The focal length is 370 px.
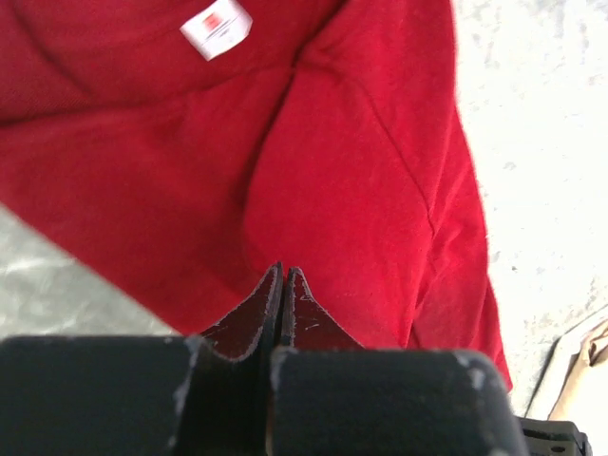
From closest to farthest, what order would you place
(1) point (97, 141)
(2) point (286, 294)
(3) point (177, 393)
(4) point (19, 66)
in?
(3) point (177, 393), (2) point (286, 294), (4) point (19, 66), (1) point (97, 141)

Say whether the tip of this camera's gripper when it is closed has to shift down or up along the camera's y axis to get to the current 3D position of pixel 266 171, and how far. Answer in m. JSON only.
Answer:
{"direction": "up", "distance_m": 0.053}

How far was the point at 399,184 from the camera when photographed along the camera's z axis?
0.260 meters

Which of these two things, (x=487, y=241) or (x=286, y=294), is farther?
(x=487, y=241)

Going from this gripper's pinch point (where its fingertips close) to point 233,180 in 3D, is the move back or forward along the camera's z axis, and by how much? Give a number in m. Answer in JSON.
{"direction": "forward", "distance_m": 0.069}

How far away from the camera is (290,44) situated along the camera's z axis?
20.0 centimetres

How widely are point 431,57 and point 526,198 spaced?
0.736 ft

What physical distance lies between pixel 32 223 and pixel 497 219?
382mm

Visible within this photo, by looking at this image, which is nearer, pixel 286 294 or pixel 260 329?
pixel 260 329

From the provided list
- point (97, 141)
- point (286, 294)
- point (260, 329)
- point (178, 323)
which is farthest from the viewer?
point (178, 323)

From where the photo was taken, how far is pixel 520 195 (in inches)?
14.75

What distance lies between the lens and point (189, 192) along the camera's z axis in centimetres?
21.0

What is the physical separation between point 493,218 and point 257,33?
294mm

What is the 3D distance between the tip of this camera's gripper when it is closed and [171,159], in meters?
0.098

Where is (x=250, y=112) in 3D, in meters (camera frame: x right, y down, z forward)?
(-0.029, -0.065, 0.206)

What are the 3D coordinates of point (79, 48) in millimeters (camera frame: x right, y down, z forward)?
(-97, -79, 159)

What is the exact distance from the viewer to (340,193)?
243mm

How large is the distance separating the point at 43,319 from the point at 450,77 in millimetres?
287

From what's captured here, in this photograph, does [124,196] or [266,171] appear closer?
[124,196]

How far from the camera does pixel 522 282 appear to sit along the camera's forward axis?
0.461 metres

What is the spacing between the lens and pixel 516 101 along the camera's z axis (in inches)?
12.21

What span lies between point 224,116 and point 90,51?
0.067 meters

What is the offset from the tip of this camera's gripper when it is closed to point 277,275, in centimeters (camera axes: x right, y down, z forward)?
(-0.3, -0.2, -2.1)

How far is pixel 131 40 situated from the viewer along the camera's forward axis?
0.546ft

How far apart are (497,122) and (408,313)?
0.581ft

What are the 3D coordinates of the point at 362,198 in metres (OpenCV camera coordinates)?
(0.040, -0.022, 0.251)

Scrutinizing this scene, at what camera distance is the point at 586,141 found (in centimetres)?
39.0
